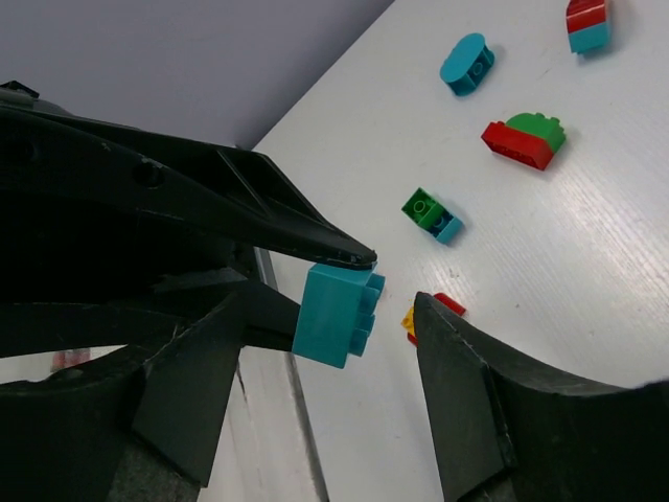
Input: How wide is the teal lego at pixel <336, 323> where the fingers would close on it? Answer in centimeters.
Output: Around 2.4 centimeters
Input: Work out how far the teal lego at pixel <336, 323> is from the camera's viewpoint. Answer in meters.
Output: Around 0.135 meters
